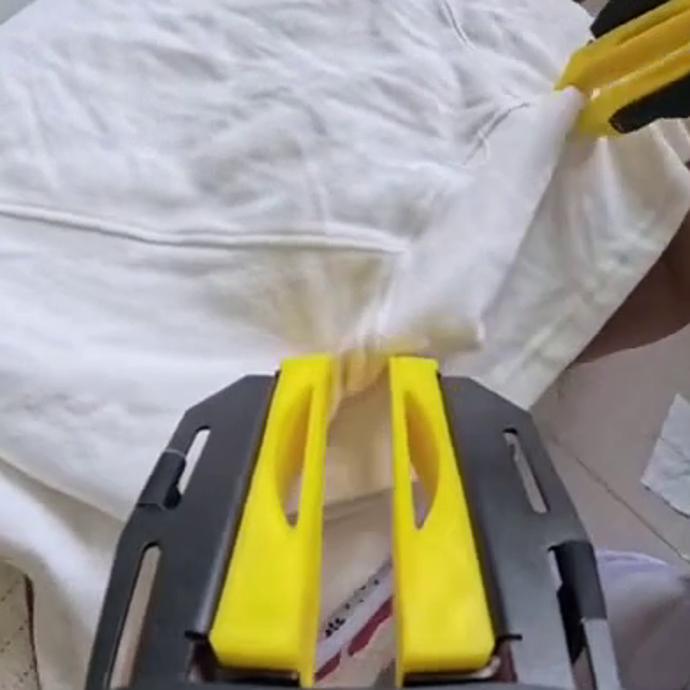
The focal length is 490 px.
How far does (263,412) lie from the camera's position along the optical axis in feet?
0.336

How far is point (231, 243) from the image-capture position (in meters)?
0.218

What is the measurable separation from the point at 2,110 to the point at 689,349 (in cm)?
119.6

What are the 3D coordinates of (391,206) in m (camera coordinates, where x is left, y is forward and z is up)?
(-0.022, 0.234, 0.067)

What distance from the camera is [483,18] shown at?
31.6 cm

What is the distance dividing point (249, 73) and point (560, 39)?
0.241m

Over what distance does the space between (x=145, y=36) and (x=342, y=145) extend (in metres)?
0.163

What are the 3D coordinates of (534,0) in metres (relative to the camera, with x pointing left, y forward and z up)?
(-0.156, 0.336, 0.288)

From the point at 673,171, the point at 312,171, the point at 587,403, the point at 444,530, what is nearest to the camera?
the point at 444,530

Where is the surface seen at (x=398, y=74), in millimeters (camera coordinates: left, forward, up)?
(-33, 281, 169)

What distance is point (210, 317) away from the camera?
211mm

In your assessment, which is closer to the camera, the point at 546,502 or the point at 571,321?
the point at 546,502

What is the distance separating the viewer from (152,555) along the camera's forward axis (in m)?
0.074

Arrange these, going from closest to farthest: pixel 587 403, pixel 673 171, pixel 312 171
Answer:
1. pixel 312 171
2. pixel 673 171
3. pixel 587 403

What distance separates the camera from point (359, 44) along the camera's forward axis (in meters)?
0.288

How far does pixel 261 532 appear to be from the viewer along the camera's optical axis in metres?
0.077

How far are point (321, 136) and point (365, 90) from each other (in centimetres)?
4.9

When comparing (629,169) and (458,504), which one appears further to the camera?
(629,169)

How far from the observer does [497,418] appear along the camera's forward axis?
0.328ft

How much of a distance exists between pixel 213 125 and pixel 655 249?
11.58 inches

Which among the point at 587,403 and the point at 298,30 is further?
the point at 587,403

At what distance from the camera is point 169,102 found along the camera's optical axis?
0.826ft

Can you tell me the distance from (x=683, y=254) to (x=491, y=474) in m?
0.364
